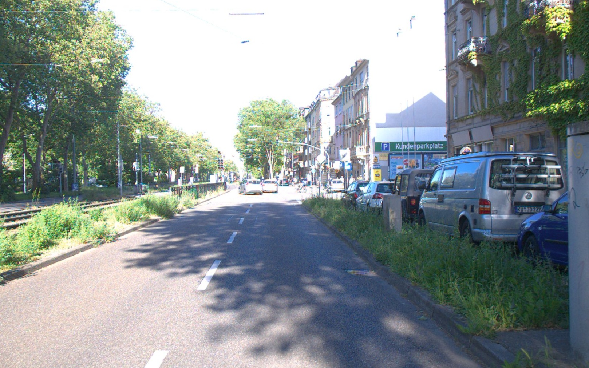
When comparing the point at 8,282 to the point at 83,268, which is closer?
the point at 8,282

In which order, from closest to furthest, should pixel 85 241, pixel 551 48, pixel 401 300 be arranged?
pixel 401 300 → pixel 85 241 → pixel 551 48

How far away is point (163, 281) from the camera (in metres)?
8.84

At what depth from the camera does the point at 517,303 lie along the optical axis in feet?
20.4

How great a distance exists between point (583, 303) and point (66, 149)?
221ft

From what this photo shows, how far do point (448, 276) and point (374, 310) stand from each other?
3.27 ft

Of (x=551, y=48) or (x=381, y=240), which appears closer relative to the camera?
(x=381, y=240)

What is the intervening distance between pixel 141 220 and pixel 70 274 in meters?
10.2

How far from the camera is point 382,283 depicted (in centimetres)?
933

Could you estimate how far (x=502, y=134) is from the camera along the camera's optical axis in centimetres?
3034

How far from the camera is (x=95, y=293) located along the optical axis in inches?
313

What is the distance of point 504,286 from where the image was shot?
21.1 ft

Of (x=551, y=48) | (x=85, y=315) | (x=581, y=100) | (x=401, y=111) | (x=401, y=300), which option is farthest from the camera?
(x=401, y=111)

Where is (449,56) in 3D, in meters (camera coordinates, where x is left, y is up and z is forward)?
(-10.08, 7.91, 38.39)

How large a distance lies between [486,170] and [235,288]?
225 inches

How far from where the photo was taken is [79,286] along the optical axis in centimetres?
834

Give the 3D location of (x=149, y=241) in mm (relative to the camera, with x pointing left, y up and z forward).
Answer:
(3578, -1349, 14453)

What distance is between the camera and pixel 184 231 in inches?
677

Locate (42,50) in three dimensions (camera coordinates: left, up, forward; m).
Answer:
(22.31, 11.27, 51.51)

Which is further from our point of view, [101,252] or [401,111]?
[401,111]

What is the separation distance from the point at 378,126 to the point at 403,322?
2347 inches

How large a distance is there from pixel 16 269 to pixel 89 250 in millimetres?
3233

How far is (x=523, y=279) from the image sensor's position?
268 inches
